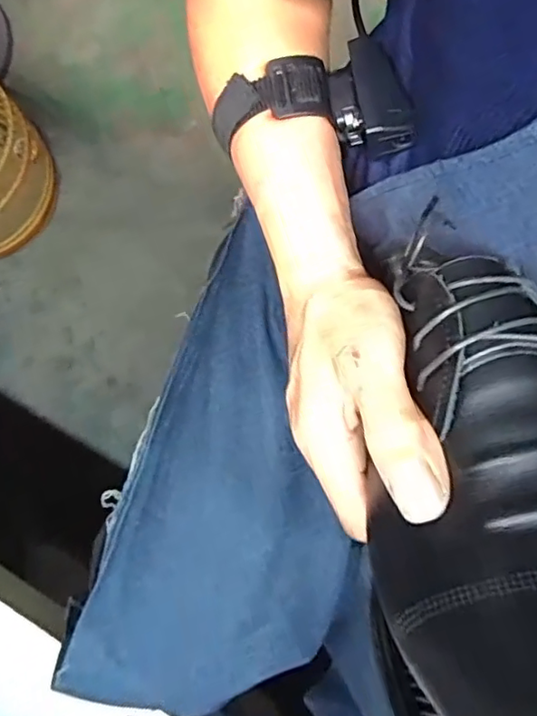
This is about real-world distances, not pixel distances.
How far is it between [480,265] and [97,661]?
1.107 ft

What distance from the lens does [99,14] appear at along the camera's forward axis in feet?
4.52

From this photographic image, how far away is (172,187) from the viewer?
1235 mm

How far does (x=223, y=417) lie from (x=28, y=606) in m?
0.21

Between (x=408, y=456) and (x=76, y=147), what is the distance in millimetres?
1245

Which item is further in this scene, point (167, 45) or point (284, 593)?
point (167, 45)

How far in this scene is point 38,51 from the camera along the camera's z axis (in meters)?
1.26

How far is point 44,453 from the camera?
112.5 cm

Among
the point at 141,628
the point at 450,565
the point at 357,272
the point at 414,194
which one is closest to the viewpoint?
the point at 450,565

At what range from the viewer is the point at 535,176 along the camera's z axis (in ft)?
0.75

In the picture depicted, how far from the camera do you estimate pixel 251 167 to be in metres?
0.29

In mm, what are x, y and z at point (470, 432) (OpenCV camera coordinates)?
(70, 22, 223)

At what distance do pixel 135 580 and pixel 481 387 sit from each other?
0.927 ft

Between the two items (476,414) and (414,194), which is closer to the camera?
(476,414)

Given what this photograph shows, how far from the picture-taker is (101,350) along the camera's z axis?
3.826 ft

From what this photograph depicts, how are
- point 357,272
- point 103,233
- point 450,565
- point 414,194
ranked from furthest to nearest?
1. point 103,233
2. point 414,194
3. point 357,272
4. point 450,565

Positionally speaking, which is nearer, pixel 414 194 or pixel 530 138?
pixel 530 138

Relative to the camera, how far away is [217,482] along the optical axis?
42.1cm

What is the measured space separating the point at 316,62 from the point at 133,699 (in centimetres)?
40.7

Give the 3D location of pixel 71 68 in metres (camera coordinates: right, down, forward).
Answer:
(-0.490, -0.714, 1.256)

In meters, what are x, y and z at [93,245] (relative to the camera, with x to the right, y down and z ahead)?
(-0.380, -0.247, 1.187)

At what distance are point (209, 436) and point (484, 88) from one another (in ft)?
0.95

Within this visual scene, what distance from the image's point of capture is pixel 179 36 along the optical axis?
1252 millimetres
